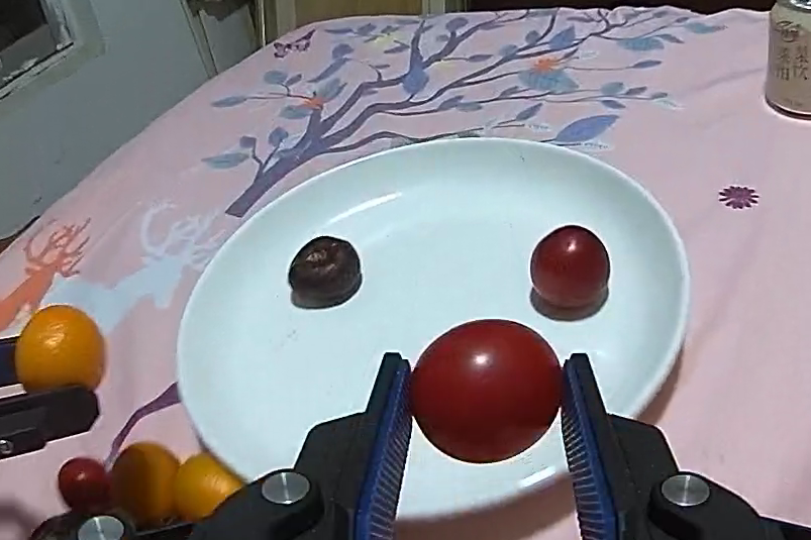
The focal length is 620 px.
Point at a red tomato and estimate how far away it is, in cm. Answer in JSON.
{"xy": [486, 386], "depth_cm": 11.4}
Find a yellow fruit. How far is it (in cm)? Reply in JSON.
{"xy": [60, 349], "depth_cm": 17.0}
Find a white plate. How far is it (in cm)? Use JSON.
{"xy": [441, 222], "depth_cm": 38.0}
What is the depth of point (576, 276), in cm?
28.7
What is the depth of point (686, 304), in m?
0.258
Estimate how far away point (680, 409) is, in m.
0.253
